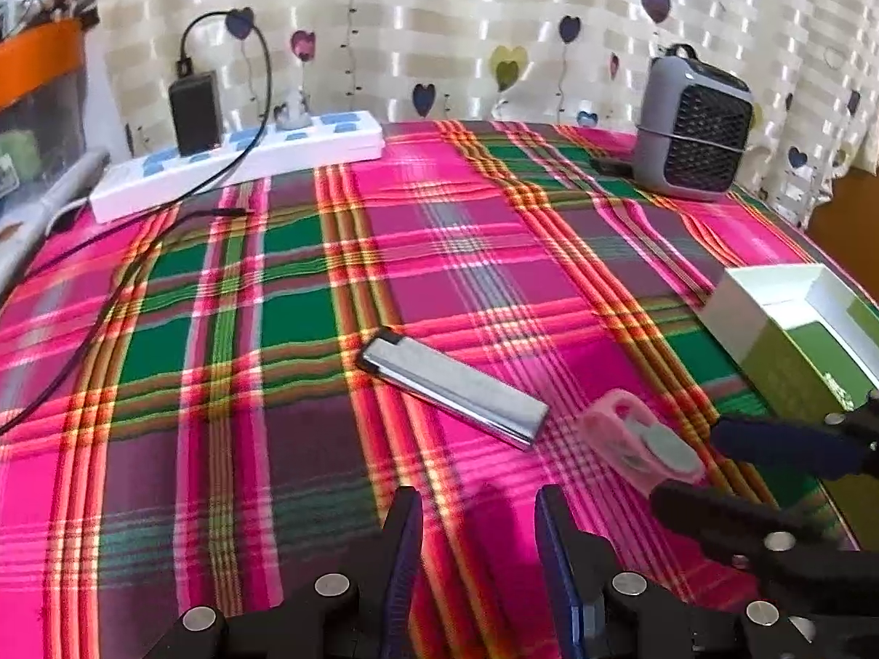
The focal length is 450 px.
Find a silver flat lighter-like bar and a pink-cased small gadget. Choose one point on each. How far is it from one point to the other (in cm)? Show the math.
Silver flat lighter-like bar: at (453, 388), depth ~ 17.2 cm
Pink-cased small gadget: at (638, 444), depth ~ 15.1 cm
Offset in the image plane ~ 6.9 cm
Depth offset = 17.2 - 15.1 = 2.1 cm
Distance = sqrt(offset in the image plane**2 + depth offset**2) = sqrt(6.9**2 + 2.1**2) = 7.2 cm
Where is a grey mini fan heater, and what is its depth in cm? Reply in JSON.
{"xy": [695, 134], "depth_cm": 30.6}
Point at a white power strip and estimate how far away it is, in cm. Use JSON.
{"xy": [250, 166], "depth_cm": 29.0}
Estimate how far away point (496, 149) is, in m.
0.38
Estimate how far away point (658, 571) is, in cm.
13.9
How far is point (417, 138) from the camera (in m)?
0.37
